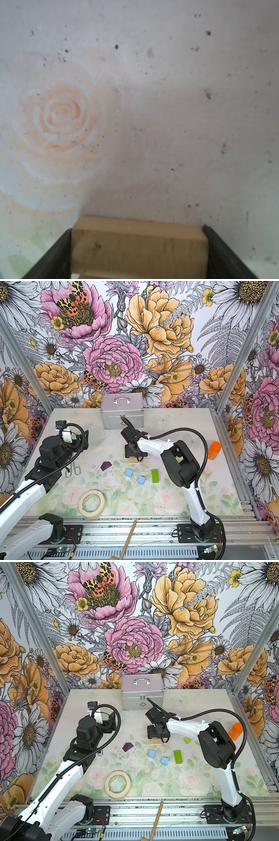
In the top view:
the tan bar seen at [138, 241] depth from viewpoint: 83mm.
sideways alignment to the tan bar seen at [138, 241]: Right: 1mm.
